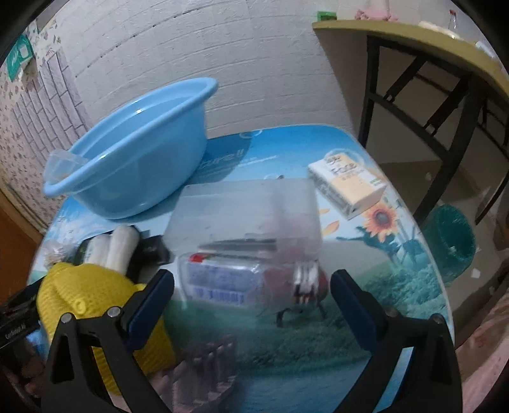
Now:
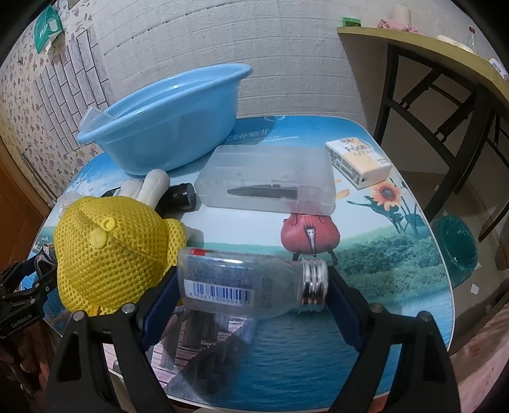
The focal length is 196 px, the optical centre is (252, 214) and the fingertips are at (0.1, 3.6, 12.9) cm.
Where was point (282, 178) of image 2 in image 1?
[257, 230]
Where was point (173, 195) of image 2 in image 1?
[144, 251]
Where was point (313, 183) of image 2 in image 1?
[295, 232]
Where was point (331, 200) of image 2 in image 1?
[318, 247]
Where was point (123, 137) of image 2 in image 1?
[88, 186]
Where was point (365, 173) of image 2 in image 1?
[356, 202]
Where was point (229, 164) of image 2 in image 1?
[197, 212]
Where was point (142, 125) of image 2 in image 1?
[104, 173]
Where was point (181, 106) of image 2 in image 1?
[142, 145]
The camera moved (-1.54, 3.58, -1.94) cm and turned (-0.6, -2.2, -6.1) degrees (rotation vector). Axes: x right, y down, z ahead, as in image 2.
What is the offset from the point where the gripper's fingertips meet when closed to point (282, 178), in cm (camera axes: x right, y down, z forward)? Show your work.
Match in image 1: (257, 230)
Lens distortion: small
Corrected for the turn = (257, 230) rotated by (0.6, 2.2, 6.1) degrees = (263, 229)
Shift in y = 229 - 178 = 51 px
Pixels from centre = 229 - 214 = 15 px
Depth = (focal length × move down - pixels from centre × move ahead) / shift = (196 × 3.58 - 15 × (-1.94)) / 51 = (701.68 - (-29.1)) / 51 = 730.78 / 51 = 14.3 cm
Right of the camera = (x - centre x) × depth / focal length = (282 - 252) × 14.3 / 196 = 2.2 cm
Down from the camera = (y - centre y) × depth / focal length = (178 - 214) × 14.3 / 196 = -2.6 cm
Offset = (right, down, depth) - fingertips = (2.2, -2.6, 14.3) - (0.1, 3.6, 12.9) = (2.1, -6.2, 1.4) cm
Between the fingers? no
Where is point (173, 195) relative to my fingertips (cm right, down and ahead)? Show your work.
Match in image 1: (144, 251)
Lens distortion: too large to triangulate
Depth ≈ 16.1 cm
Right of the camera ≈ -6.9 cm
Down from the camera ≈ -1.6 cm
Offset = (right, down, depth) - fingertips = (-6.9, -1.6, 16.1) - (0.1, 3.6, 12.9) = (-7.0, -5.2, 3.2) cm
Between the fingers? no
